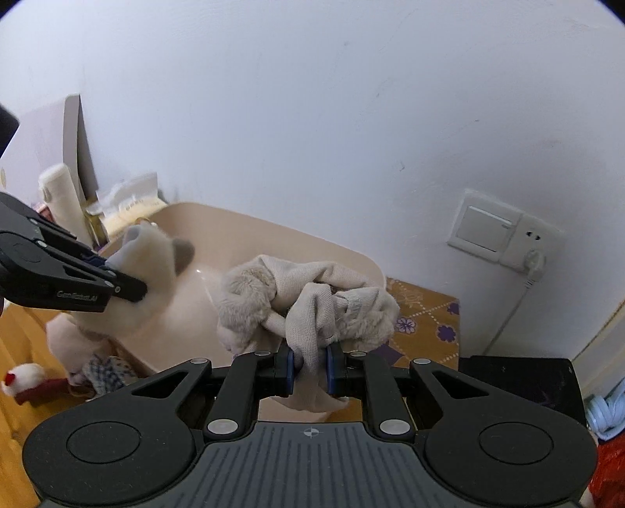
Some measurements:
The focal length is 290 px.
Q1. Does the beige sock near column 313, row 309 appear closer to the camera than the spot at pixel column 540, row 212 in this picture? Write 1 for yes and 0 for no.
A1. 1

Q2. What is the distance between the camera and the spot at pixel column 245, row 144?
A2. About 38.8 centimetres

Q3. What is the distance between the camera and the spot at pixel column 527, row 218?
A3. About 29.7 centimetres

